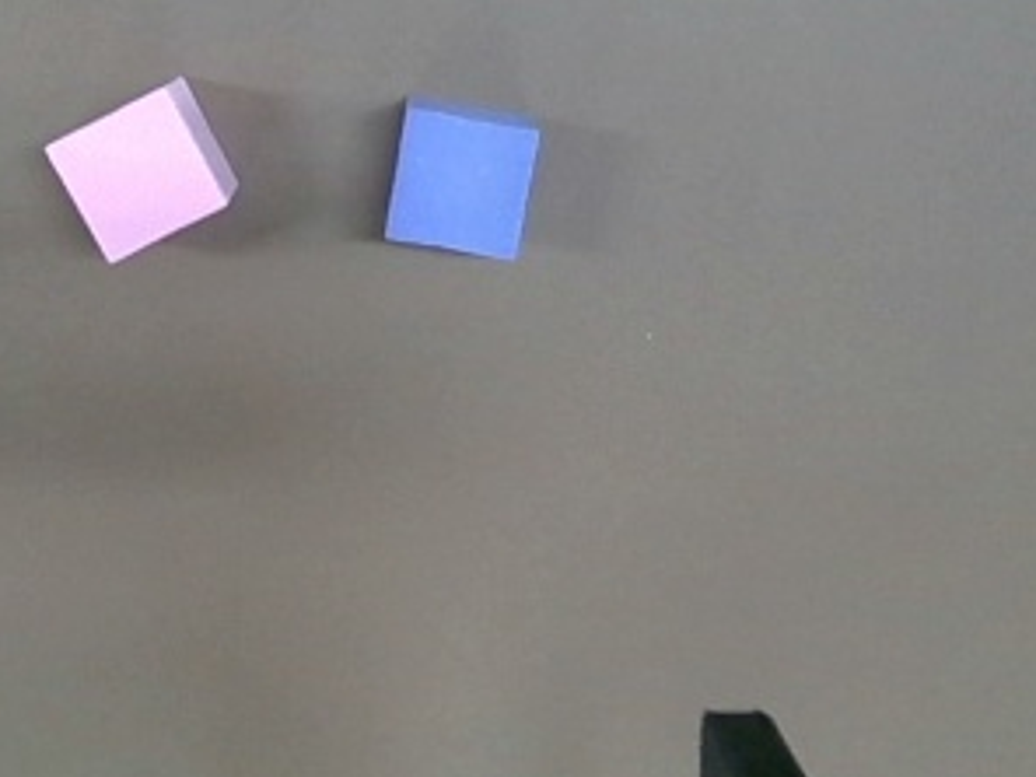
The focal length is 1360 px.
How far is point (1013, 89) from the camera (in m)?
0.650
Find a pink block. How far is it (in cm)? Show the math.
Location: (148, 173)
Endpoints: (77, 205), (212, 137)
Size in the image = √((212 - 77)² + (205 - 137)²) = 151 px
True size ≈ 6.6 cm
Distance = focal length × true size / size in the image = 1360 × 6.6 / 151 = 59.4 cm
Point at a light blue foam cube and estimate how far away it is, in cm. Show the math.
Location: (467, 155)
Endpoints: (452, 251), (475, 109)
Size in the image = √((475 - 452)² + (251 - 109)²) = 144 px
True size ≈ 6.4 cm
Distance = focal length × true size / size in the image = 1360 × 6.4 / 144 = 60.4 cm
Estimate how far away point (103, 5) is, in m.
0.644
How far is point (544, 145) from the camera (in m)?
0.657
